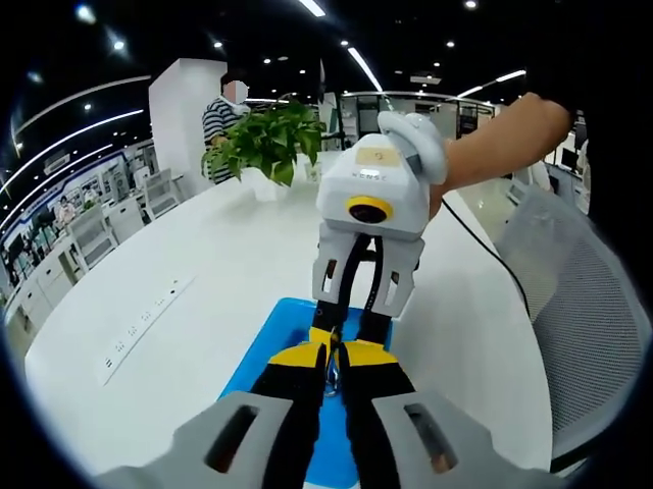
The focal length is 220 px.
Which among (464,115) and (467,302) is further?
(464,115)

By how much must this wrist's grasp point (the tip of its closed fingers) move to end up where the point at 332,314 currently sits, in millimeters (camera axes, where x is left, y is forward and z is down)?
(3, 43, -6)

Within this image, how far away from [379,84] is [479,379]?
20.521 ft

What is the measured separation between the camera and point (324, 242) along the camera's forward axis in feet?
0.575

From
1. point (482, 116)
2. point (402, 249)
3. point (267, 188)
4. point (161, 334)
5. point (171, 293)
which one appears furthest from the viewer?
point (482, 116)

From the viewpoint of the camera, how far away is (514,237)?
0.317m

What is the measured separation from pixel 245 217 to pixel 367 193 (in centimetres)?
54.8

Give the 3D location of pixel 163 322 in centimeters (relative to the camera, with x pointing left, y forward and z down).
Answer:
(27.1, 25.4, 12.5)

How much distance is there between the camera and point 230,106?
3.637 feet

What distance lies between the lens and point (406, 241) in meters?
0.158

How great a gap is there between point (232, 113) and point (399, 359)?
60.90 inches

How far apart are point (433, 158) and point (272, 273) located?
30.9cm

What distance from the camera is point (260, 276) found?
1.148ft

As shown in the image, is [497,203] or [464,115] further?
[464,115]

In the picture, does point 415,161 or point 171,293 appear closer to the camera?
point 415,161

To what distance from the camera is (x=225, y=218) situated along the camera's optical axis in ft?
1.973

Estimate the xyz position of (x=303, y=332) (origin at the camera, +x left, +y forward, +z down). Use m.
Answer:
(0.033, 0.241, 0.104)

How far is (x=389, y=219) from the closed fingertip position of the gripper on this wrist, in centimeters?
8.2

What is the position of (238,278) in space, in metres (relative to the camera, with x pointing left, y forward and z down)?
(0.162, 0.349, 0.058)

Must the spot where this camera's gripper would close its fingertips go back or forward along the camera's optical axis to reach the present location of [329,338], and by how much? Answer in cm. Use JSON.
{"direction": "forward", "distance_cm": 3.8}

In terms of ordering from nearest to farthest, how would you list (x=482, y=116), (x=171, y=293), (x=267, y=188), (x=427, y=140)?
(x=427, y=140) < (x=171, y=293) < (x=267, y=188) < (x=482, y=116)

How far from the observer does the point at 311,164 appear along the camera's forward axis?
67.6cm

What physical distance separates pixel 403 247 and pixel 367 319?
0.200ft

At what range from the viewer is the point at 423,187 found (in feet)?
0.429

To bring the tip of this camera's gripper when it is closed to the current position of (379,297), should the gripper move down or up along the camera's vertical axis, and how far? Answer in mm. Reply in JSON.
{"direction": "up", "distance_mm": 20}

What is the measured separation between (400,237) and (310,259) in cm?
24.4

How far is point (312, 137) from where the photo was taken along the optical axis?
56.9 cm
